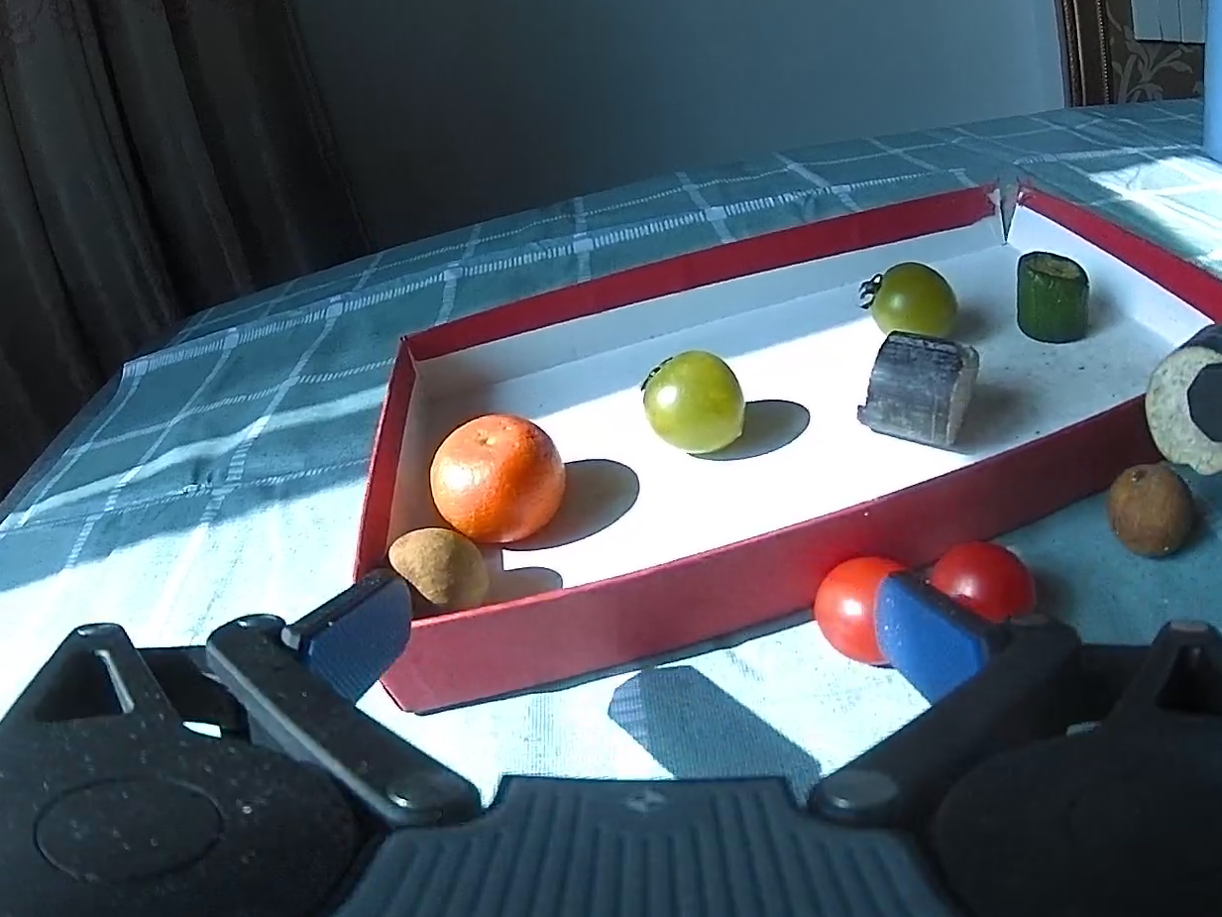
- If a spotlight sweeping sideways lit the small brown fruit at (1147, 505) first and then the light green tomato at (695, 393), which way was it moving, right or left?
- Left.
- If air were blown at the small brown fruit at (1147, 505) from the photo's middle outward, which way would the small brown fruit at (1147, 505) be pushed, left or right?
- Right.
